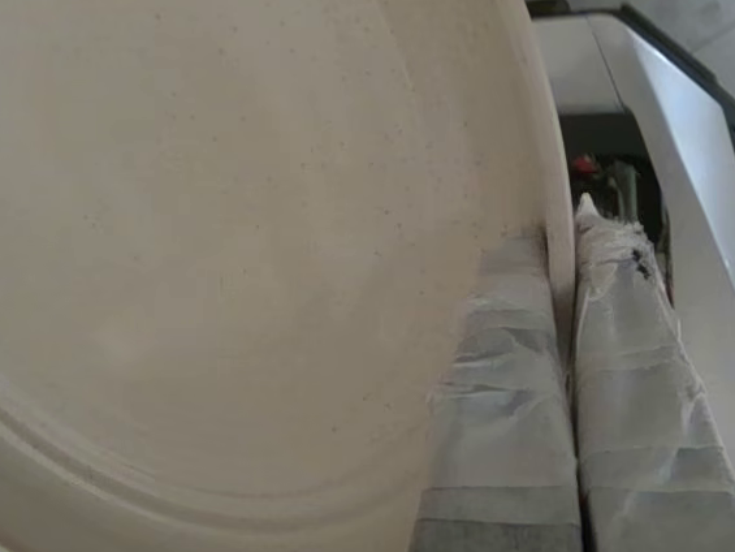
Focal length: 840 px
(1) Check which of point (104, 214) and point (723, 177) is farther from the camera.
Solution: Point (723, 177)
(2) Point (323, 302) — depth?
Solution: Roughly 18.4 cm
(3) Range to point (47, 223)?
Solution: Roughly 20.8 cm
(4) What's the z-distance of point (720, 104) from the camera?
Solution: Roughly 82.4 cm
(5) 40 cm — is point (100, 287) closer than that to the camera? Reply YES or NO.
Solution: YES
